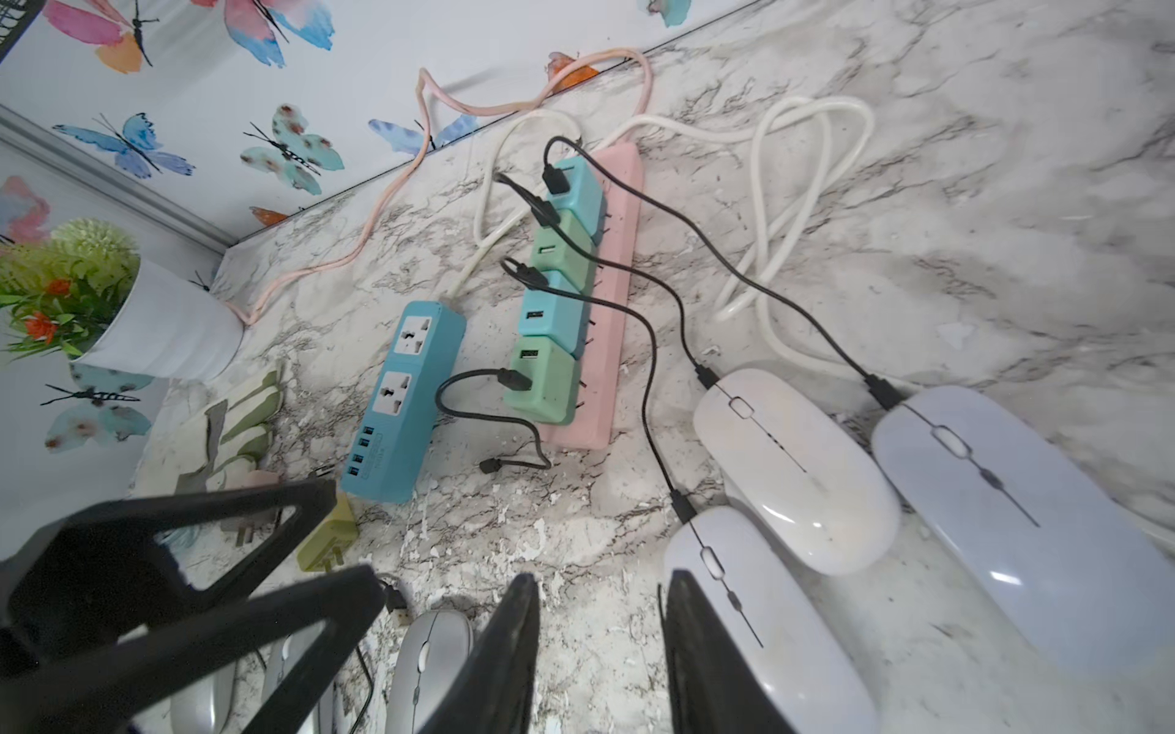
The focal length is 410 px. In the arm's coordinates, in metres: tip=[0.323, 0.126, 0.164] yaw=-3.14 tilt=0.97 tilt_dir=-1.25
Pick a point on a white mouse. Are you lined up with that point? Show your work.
White mouse: at (801, 472)
Going straight down, the gripper lands at: (702, 585)
Error right in the picture ~ 0.054 m
Error up in the picture ~ 0.047 m
Picture right, in the arm's axes = (cos(yaw), sin(yaw)) = (cos(-3.14), sin(-3.14)) = (-1.000, -0.002)
Picture up, in the arm's axes = (-sin(yaw), cos(yaw)) = (0.002, -1.000)
Move = error right * picture right + error up * picture up = 0.054 * (-1.000, -0.002) + 0.047 * (0.002, -1.000) = (-0.054, -0.047) m
Goal = tip + move = (0.323, 0.126) + (-0.054, -0.047) = (0.269, 0.079) m
Distance to move = sqrt((-0.054)**2 + (-0.047)**2) = 0.072 m
Lined up (within 0.02 m)? 0.072 >= 0.02, so no
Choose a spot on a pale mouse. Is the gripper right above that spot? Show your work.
Pale mouse: at (1074, 574)
Going straight down, the gripper lands at: (702, 585)
Error right in the picture ~ 0.142 m
Error up in the picture ~ 0.007 m
Picture right, in the arm's axes = (cos(yaw), sin(yaw)) = (cos(-3.14), sin(-3.14)) = (-1.000, -0.002)
Picture up, in the arm's axes = (-sin(yaw), cos(yaw)) = (0.002, -1.000)
Move = error right * picture right + error up * picture up = 0.142 * (-1.000, -0.002) + 0.007 * (0.002, -1.000) = (-0.142, -0.007) m
Goal = tip + move = (0.323, 0.126) + (-0.142, -0.007) = (0.181, 0.119) m
Distance to move = sqrt((-0.142)**2 + (-0.007)**2) = 0.142 m
Lined up (within 0.02 m)? 0.142 >= 0.02, so no
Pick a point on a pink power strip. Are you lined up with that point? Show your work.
Pink power strip: at (589, 432)
Going straight down, the gripper lands at: (702, 585)
Error right in the picture ~ -0.060 m
Error up in the picture ~ 0.078 m
Picture right, in the arm's axes = (cos(yaw), sin(yaw)) = (cos(-3.14), sin(-3.14)) = (-1.000, -0.002)
Picture up, in the arm's axes = (-sin(yaw), cos(yaw)) = (0.002, -1.000)
Move = error right * picture right + error up * picture up = -0.060 * (-1.000, -0.002) + 0.078 * (0.002, -1.000) = (0.060, -0.078) m
Goal = tip + move = (0.323, 0.126) + (0.060, -0.078) = (0.383, 0.048) m
Distance to move = sqrt(0.060**2 + (-0.078)**2) = 0.098 m
Lined up (within 0.02 m)? 0.098 >= 0.02, so no
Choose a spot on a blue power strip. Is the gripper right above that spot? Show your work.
Blue power strip: at (381, 467)
Going straight down, the gripper lands at: (702, 585)
Error right in the picture ~ -0.234 m
Error up in the picture ~ 0.069 m
Picture right, in the arm's axes = (cos(yaw), sin(yaw)) = (cos(-3.14), sin(-3.14)) = (-1.000, -0.002)
Picture up, in the arm's axes = (-sin(yaw), cos(yaw)) = (0.002, -1.000)
Move = error right * picture right + error up * picture up = -0.234 * (-1.000, -0.002) + 0.069 * (0.002, -1.000) = (0.234, -0.069) m
Goal = tip + move = (0.323, 0.126) + (0.234, -0.069) = (0.557, 0.057) m
Distance to move = sqrt(0.234**2 + (-0.069)**2) = 0.244 m
Lined up (within 0.02 m)? 0.244 >= 0.02, so no
